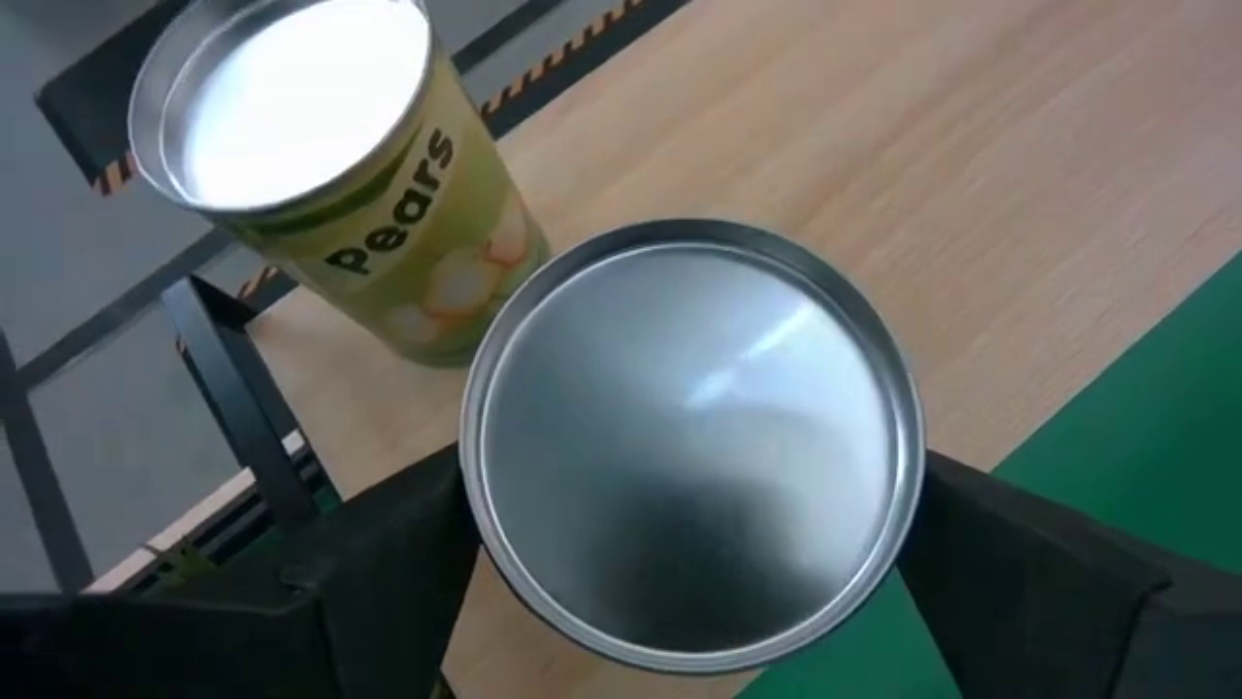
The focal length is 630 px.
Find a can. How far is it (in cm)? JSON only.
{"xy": [691, 443], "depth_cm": 9.0}
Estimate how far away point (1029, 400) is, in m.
0.174
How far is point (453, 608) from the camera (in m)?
0.090
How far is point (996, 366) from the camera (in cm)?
17.9
